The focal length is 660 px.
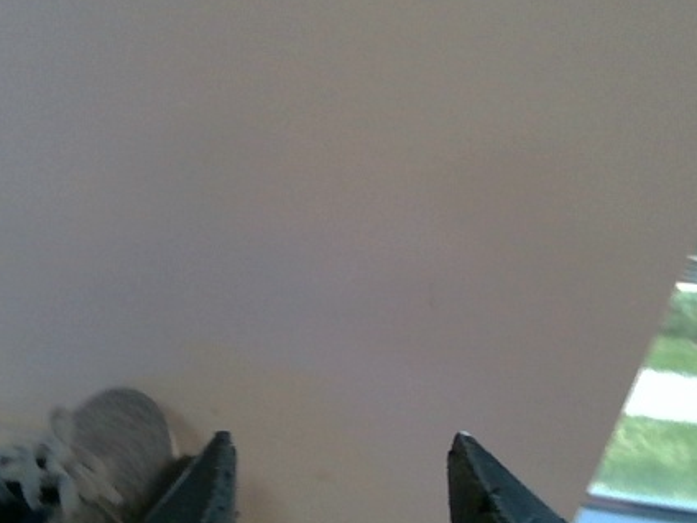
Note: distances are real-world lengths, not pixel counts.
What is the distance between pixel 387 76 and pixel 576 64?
82mm

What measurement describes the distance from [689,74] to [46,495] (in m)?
0.337

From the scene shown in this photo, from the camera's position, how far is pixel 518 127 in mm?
317

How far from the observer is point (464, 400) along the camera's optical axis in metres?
0.410

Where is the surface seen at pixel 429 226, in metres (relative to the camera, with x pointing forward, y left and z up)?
(0.349, -0.042, 0.018)

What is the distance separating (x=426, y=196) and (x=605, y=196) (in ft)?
0.281

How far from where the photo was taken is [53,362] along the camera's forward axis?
42.7cm

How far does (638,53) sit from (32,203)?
1.043 ft

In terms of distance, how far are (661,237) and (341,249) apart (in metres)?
0.161

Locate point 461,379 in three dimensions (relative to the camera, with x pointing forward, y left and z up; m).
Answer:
(0.401, -0.068, -0.072)

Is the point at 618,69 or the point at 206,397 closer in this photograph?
the point at 618,69

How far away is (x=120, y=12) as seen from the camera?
0.306 meters

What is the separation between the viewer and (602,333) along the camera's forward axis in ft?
1.227

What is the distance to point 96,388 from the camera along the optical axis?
0.434 metres

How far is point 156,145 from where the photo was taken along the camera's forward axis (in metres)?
0.339

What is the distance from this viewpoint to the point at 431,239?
35.3 cm

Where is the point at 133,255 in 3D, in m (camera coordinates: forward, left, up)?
(0.376, 0.126, 0.004)

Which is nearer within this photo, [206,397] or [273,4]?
[273,4]

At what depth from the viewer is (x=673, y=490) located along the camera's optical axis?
3.492 ft

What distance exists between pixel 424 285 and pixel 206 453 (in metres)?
0.287
